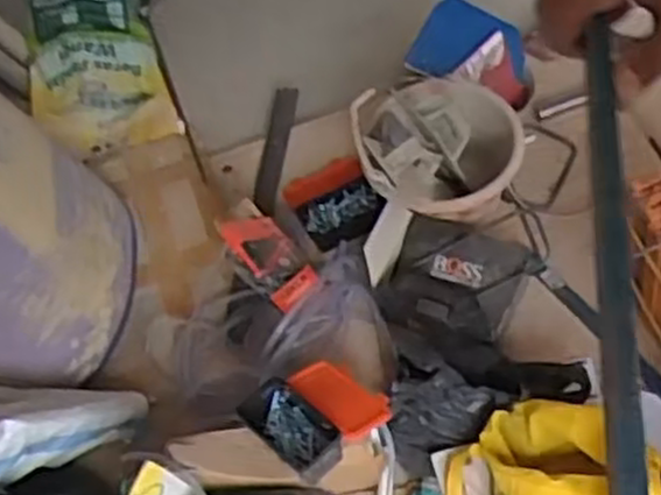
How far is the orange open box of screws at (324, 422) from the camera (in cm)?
120.0
